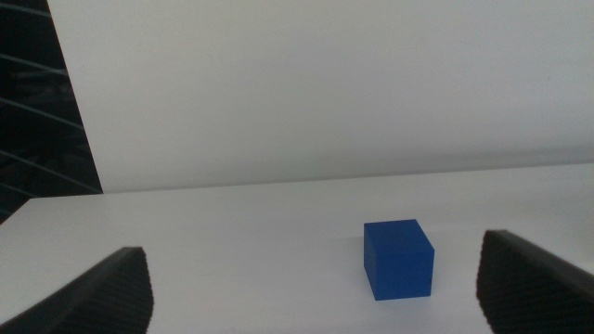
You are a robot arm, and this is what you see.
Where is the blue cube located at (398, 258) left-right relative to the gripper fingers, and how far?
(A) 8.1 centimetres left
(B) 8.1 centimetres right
B
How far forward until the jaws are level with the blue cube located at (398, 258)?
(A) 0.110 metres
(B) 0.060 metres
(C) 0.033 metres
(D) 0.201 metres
D
